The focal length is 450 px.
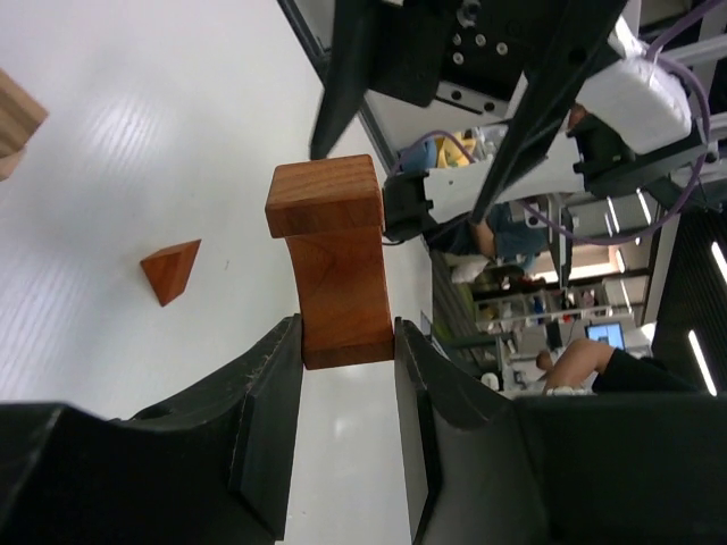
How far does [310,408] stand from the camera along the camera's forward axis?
21.31 inches

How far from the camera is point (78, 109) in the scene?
1.045ft

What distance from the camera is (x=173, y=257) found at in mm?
340

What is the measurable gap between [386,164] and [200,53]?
592mm

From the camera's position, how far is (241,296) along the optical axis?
46.0 centimetres

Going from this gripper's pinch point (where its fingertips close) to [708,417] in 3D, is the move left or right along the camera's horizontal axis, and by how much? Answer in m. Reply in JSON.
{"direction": "right", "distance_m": 0.032}

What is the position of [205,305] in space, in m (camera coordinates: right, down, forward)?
(-0.149, 0.030, 0.407)

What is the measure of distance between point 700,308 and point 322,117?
4.960 meters

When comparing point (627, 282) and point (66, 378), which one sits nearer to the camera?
point (66, 378)

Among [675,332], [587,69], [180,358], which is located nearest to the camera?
[587,69]

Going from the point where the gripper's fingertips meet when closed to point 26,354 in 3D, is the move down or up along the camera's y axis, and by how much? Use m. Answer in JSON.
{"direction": "down", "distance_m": 0.030}

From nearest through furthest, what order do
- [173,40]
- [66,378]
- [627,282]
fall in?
[66,378] < [173,40] < [627,282]

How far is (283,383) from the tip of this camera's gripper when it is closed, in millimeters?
43

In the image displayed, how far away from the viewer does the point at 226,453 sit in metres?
0.067

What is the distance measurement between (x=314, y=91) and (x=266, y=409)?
71.0 centimetres

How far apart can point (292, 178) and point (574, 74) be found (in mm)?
143

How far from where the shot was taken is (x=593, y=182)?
20.51 inches

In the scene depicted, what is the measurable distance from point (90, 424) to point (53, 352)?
0.293m

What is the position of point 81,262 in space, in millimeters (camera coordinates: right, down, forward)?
(-196, -7, 301)

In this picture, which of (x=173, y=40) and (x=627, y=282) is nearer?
(x=173, y=40)

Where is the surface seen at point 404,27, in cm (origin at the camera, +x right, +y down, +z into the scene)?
(2.0, -13.0, 23.3)

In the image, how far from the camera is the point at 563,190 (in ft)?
1.767

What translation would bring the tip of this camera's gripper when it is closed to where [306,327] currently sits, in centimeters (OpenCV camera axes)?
(-1.3, -0.1, -0.8)

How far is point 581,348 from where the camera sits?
1149 millimetres

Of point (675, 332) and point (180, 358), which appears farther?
point (675, 332)

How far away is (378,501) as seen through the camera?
69.2cm

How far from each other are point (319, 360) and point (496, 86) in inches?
7.59
